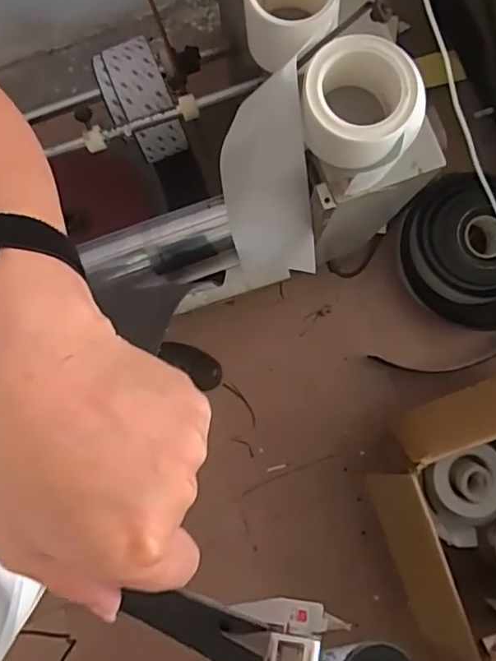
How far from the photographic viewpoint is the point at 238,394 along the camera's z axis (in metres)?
1.235

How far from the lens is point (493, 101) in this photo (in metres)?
1.189

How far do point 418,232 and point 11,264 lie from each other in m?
1.001

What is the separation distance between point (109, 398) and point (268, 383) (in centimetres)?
103.0

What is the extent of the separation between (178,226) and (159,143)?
29.7 cm

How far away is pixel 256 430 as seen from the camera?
1237mm

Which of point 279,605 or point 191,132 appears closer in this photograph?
point 279,605

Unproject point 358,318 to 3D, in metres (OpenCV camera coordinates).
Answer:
(0.235, -0.032, 1.223)

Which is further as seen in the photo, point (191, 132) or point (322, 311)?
point (322, 311)

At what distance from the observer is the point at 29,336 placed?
0.230 meters

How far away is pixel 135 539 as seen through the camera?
21.7 centimetres

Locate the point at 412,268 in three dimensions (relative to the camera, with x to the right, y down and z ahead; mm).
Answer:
(337, -132, 1158)

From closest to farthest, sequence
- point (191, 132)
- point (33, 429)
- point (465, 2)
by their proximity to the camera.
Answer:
point (33, 429)
point (191, 132)
point (465, 2)

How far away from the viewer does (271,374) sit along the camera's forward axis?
1.251 meters

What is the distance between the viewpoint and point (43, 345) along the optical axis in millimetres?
231

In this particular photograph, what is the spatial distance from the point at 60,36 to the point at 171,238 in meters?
0.885

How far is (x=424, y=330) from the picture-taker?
118.8 cm

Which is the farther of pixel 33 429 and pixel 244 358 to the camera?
pixel 244 358

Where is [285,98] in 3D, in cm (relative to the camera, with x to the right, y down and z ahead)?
(3.8, -23.8, 55.6)

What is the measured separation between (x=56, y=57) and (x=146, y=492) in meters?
1.352

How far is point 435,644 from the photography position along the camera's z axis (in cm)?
99.0

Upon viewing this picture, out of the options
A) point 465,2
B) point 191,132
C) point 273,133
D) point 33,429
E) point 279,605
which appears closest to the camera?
point 33,429

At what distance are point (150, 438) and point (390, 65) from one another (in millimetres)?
456
